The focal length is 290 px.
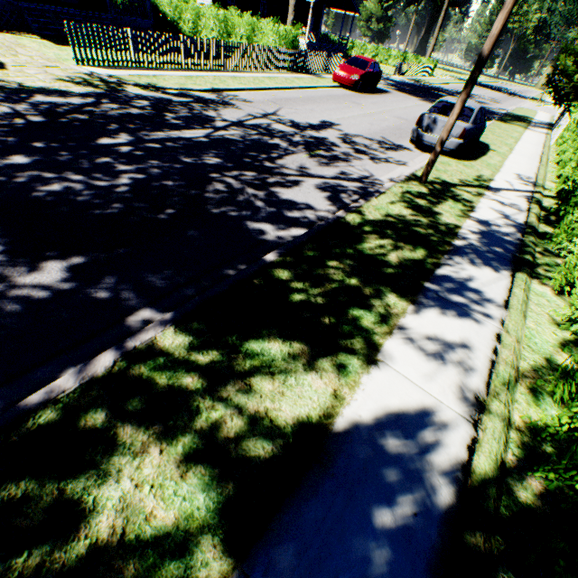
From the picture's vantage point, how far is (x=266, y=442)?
2482 mm

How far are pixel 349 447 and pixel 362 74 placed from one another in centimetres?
2185

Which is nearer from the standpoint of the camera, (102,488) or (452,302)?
(102,488)

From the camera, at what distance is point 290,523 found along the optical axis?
2.12m

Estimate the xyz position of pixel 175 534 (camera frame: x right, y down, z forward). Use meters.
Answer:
(-0.77, 1.67, 1.96)

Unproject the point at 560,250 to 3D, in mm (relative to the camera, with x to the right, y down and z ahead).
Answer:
(5862, -829, 6242)

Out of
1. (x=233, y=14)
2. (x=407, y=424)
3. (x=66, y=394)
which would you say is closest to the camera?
(x=66, y=394)

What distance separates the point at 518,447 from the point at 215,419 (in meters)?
3.06

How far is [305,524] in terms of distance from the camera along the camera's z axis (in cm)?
213

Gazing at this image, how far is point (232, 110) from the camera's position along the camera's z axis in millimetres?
10320

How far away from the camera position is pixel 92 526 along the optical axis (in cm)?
192

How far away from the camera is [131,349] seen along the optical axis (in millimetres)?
2893

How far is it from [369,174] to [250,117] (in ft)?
16.3

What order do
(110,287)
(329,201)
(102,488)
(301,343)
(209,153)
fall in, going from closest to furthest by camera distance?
1. (102,488)
2. (301,343)
3. (110,287)
4. (329,201)
5. (209,153)

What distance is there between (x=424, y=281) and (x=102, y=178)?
600 cm

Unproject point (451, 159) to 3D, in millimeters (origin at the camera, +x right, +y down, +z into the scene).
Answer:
(5750, -4596, 10250)

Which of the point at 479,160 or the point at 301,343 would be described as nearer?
the point at 301,343

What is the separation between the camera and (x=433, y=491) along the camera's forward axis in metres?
2.43

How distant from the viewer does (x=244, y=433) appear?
8.20 feet

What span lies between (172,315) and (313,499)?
227 centimetres

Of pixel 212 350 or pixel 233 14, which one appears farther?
pixel 233 14

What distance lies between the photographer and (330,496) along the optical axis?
2.28 metres

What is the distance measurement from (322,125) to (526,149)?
10697 millimetres
